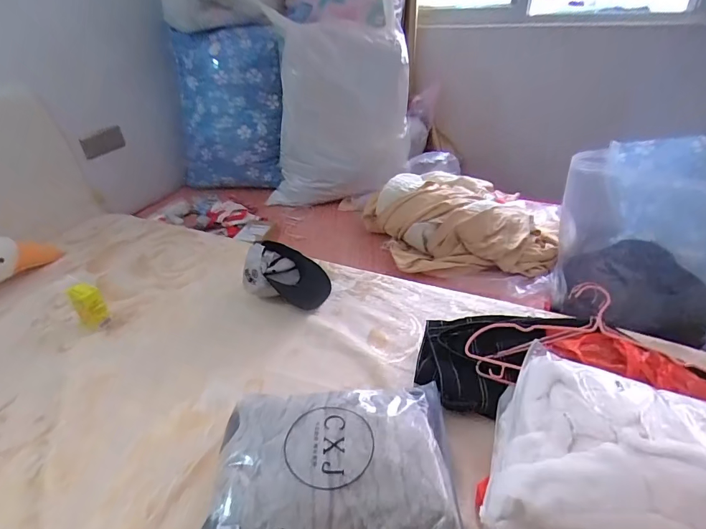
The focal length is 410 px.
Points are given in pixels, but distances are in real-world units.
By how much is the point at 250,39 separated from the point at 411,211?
81.9cm

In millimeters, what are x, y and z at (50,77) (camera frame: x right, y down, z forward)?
(-1135, -701, 1552)

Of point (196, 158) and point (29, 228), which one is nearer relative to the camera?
point (29, 228)

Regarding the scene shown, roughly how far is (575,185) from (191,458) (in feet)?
3.957

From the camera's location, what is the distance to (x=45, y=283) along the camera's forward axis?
44.75 inches

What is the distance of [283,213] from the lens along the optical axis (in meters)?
1.825

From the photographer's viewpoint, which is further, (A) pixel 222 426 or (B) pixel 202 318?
(B) pixel 202 318

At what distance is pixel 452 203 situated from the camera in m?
1.353

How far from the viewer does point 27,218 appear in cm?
144.7

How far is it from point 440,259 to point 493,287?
0.594 ft

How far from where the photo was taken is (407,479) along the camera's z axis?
1.874 ft

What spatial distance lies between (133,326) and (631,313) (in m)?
1.196

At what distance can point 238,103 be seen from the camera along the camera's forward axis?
5.533ft

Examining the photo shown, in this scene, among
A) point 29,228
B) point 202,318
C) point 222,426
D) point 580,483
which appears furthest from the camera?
point 29,228

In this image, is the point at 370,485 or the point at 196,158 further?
the point at 196,158

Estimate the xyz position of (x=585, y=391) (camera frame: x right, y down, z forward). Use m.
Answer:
(0.341, 0.186, 0.607)

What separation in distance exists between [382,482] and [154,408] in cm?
48.6

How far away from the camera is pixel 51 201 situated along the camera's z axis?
1.459 meters

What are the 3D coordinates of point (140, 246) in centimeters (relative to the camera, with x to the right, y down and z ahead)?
(-64.0, -5.5, 124.9)

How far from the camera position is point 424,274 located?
4.310 ft

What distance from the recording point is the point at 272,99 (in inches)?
67.14

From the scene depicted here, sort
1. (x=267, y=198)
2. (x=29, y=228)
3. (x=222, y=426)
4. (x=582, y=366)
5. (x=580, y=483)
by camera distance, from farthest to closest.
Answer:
(x=267, y=198) > (x=29, y=228) > (x=222, y=426) > (x=582, y=366) > (x=580, y=483)

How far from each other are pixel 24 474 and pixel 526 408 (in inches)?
32.62
